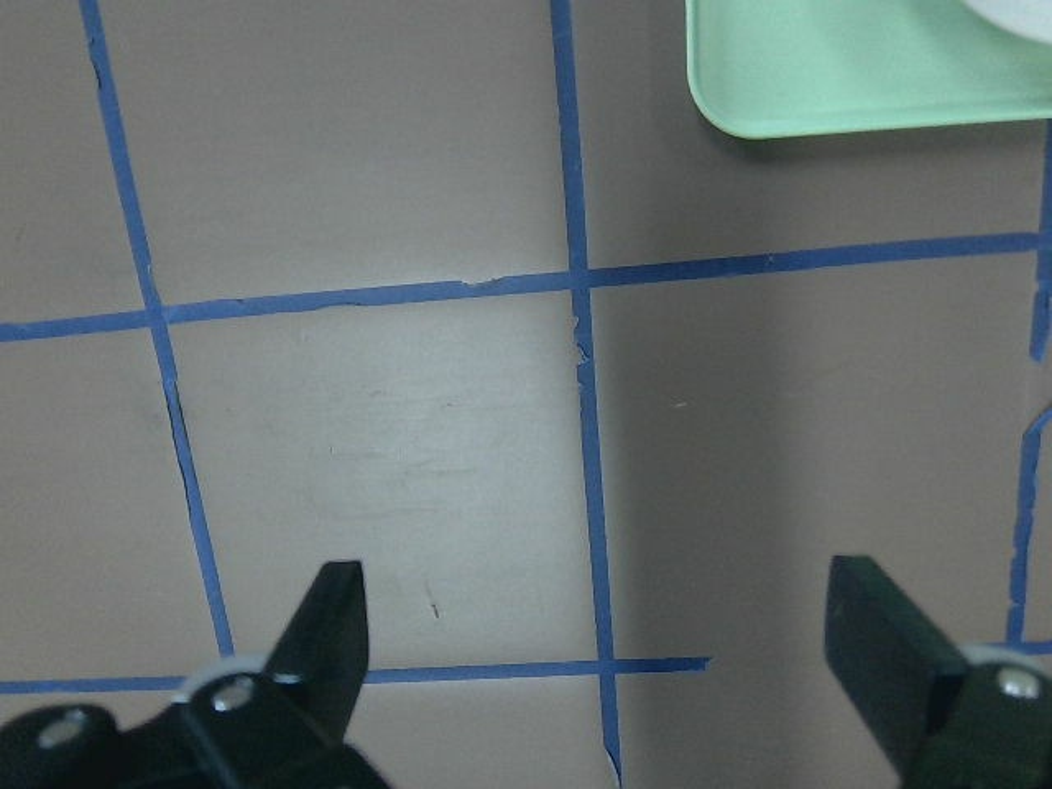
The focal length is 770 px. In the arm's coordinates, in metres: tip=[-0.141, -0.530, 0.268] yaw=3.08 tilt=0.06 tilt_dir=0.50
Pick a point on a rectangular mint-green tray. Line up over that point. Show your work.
Rectangular mint-green tray: pixel (776, 66)
Where the gripper would land: (595, 347)
Offset right in the image ≈ 0.089 m
Offset up in the image ≈ 0.141 m
Image right, in the arm's axes = (cos(yaw), sin(yaw)) = (cos(3.08), sin(3.08)) = (-0.998, 0.062)
Image up, in the arm's axes = (-sin(yaw), cos(yaw)) = (-0.062, -0.998)
Move = offset right * image right + offset up * image up = 0.089 * (-0.998, 0.062) + 0.141 * (-0.062, -0.998) = (-0.098, -0.135) m
Target = tip + move = (-0.141, -0.530) + (-0.098, -0.135) = (-0.239, -0.665) m
Length of the move = sqrt((-0.098)^2 + (-0.135)^2) = 0.167 m
Lined up already (within 0.02 m)? 0.167 >= 0.02, so no
